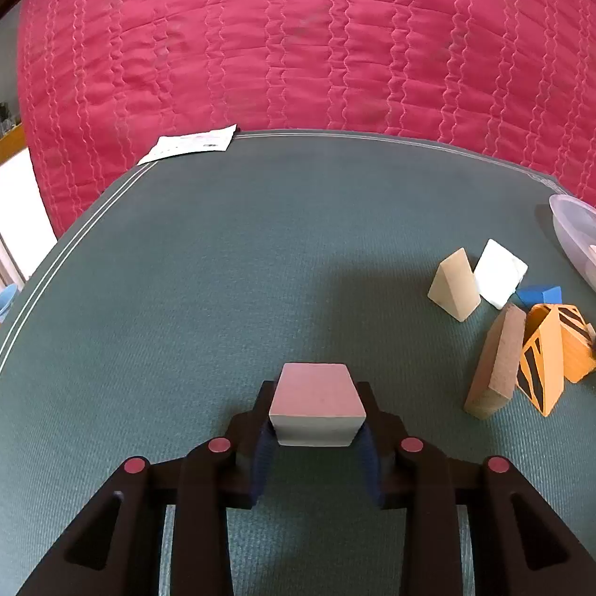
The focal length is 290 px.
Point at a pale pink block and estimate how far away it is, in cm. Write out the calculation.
Pixel: (316, 402)
Edge pixels: (271, 404), (363, 406)
Size in the image = sqrt((363 - 271)^2 + (406 - 404)^2) = 92 px
True size: about 3.1 cm
Depth = focal length * true size / size in the image = 290 * 3.1 / 92 = 9.8 cm
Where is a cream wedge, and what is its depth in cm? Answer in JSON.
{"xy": [455, 284], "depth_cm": 15.8}
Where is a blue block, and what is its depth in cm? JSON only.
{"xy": [541, 295], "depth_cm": 15.6}
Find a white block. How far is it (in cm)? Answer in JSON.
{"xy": [500, 272], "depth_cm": 15.4}
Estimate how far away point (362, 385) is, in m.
0.11
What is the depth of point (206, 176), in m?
0.29
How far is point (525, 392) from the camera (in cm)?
12.8
